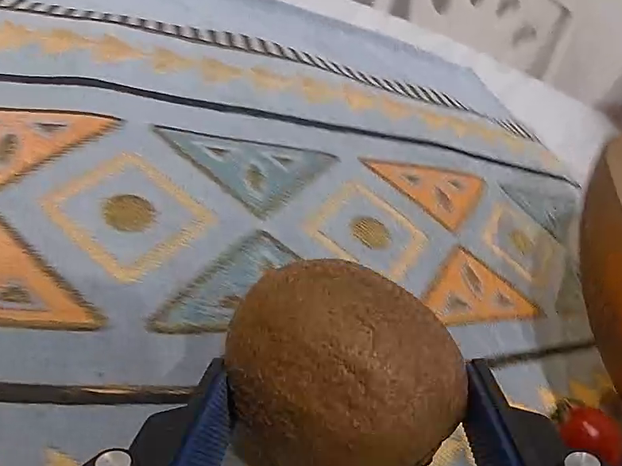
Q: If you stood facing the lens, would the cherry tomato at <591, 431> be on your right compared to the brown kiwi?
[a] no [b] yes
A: a
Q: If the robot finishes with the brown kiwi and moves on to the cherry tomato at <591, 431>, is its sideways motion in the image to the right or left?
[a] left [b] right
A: b
